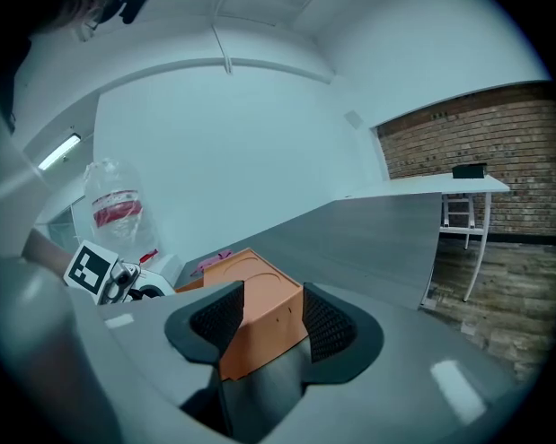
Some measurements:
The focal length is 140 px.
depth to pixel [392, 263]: 22.0 centimeters
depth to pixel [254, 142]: 75.6 centimeters
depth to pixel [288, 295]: 15.9 centimeters
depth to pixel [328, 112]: 101.1 centimeters
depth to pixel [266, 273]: 22.8 centimeters
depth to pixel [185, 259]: 62.8 centimeters
